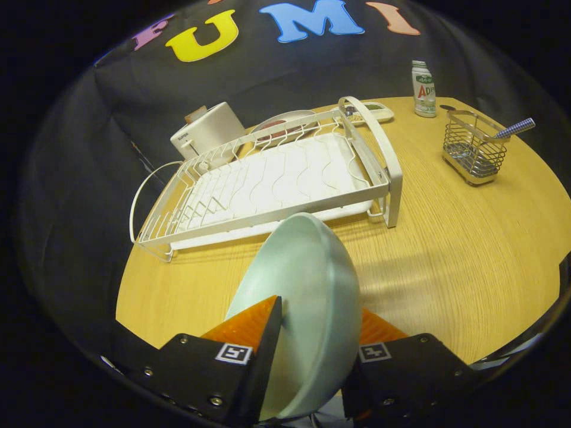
Prompt: What distance separates pixel <359, 197> from pixel <411, 324>? I need it in mm. Leave out the unit.
Response: 160

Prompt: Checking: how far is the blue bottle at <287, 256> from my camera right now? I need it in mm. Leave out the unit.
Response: can't see any blue bottle

Prompt: Depth to pixel <212, 195>, please. I need it in mm. Leave out the unit.
Response: 409

